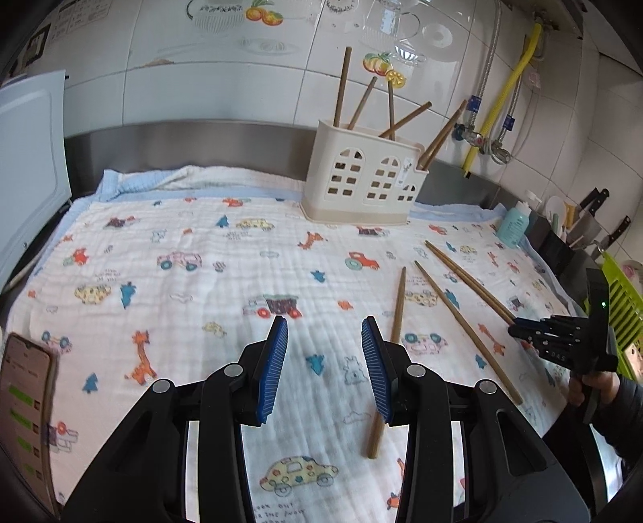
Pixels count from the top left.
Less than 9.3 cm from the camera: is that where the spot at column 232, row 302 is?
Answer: no
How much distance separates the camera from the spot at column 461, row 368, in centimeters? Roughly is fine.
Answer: 21 cm
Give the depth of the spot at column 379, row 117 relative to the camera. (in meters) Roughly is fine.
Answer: 0.43 m
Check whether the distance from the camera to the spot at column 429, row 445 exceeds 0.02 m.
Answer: yes
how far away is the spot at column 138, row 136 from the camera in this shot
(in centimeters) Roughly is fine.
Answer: 30 cm
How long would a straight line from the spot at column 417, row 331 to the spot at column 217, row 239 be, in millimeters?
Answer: 249 mm
